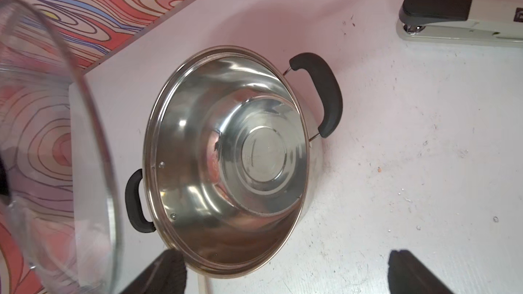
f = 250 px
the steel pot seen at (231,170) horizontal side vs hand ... left
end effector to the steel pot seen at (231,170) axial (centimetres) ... 29.1
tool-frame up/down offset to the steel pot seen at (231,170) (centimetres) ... down: 17.2
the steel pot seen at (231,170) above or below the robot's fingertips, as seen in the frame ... above
